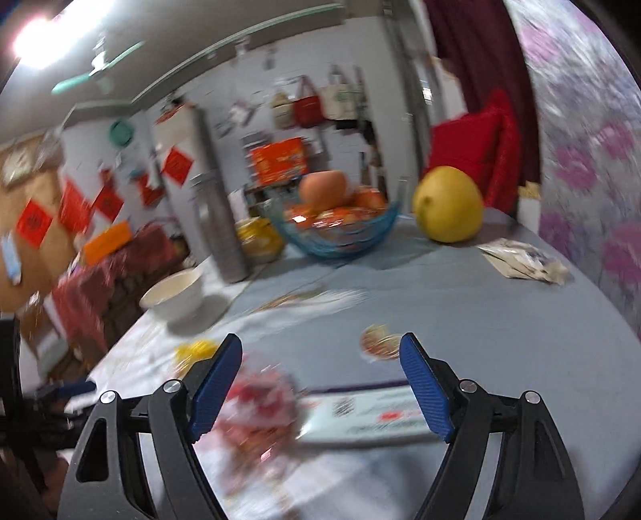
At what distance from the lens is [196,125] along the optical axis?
182.2cm

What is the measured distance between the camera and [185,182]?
201.3 centimetres

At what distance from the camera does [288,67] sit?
1670 millimetres

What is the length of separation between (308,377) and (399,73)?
2207 millimetres

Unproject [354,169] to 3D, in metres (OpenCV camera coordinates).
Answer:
(0.286, -0.925, 2.093)

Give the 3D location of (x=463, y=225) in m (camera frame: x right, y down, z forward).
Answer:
(0.202, -0.067, 0.309)

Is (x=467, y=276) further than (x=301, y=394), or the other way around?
(x=467, y=276)

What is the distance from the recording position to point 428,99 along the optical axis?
1.005 metres

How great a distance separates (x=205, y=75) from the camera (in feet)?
5.620

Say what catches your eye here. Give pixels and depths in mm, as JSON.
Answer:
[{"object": "flat printed carton", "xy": [373, 416], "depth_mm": 134}]

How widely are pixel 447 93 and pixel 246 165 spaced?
1.923 m

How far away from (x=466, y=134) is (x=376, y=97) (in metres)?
1.382

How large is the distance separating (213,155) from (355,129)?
141.9 cm

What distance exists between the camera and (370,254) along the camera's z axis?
38.0 cm

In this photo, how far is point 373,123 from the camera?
67.65 inches

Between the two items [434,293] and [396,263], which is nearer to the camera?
[434,293]

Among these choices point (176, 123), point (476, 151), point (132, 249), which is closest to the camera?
point (476, 151)

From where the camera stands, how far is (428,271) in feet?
0.981
